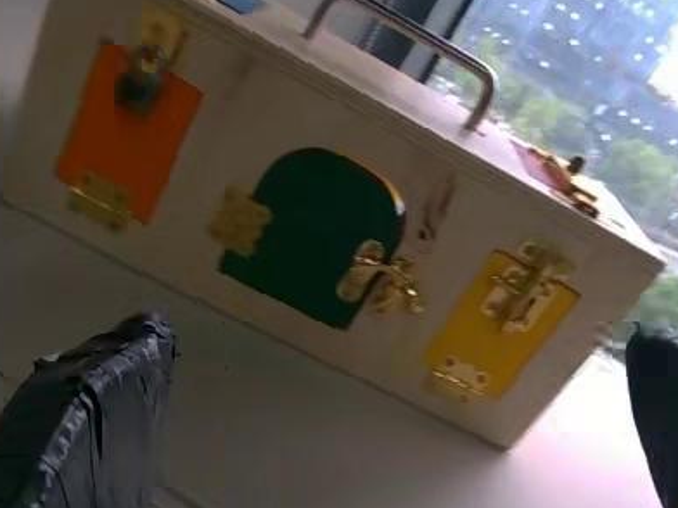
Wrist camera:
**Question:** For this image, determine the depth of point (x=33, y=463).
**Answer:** 0.058 m

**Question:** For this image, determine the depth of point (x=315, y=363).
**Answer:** 0.340 m

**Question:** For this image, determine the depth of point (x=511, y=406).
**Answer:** 0.348 m

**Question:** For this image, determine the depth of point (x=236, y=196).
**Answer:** 0.305 m

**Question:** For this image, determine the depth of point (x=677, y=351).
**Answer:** 0.086 m

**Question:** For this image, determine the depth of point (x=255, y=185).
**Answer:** 0.303 m

